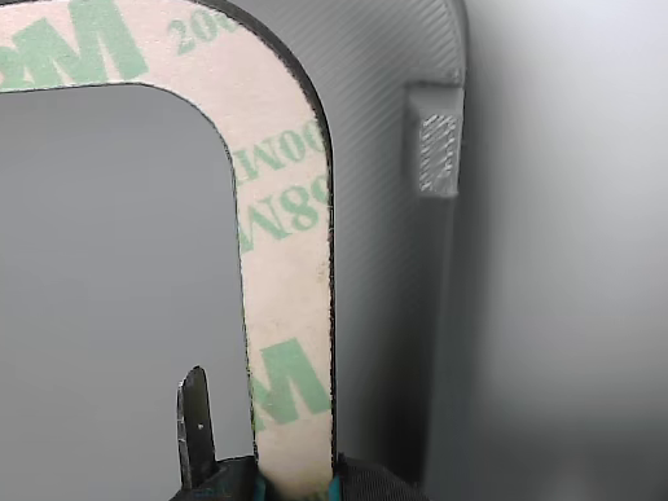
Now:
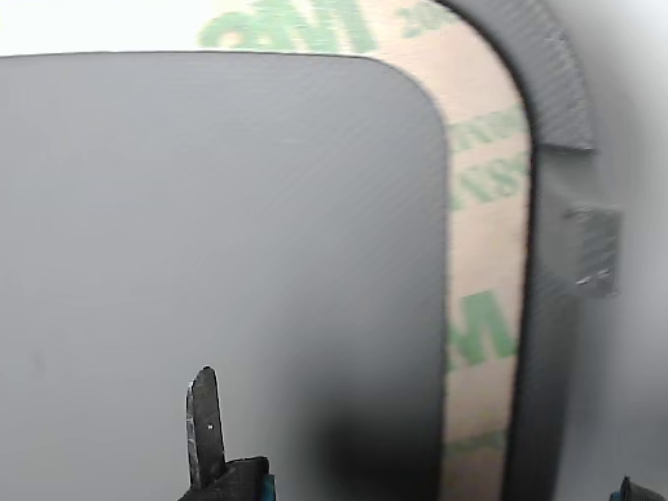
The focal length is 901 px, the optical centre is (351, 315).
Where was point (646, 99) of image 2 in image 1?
[537, 73]
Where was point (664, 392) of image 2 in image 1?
[573, 355]
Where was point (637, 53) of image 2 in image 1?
[527, 32]
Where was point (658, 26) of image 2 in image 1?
[545, 6]
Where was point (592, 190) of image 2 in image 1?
[439, 106]
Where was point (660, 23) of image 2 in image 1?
[547, 4]
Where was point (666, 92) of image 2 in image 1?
[555, 66]
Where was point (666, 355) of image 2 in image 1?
[571, 317]
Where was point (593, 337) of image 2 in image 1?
[500, 299]
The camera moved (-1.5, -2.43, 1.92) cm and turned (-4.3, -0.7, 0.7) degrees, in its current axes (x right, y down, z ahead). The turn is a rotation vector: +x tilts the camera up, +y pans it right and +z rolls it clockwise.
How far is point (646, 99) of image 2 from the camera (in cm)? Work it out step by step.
Match in image 1: (537, 73)
Lens distortion: too large to triangulate
Depth ≈ 15.8 cm
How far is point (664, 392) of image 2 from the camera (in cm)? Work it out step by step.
Match in image 1: (573, 355)
Lens distortion: too large to triangulate
Depth ≈ 19.2 cm
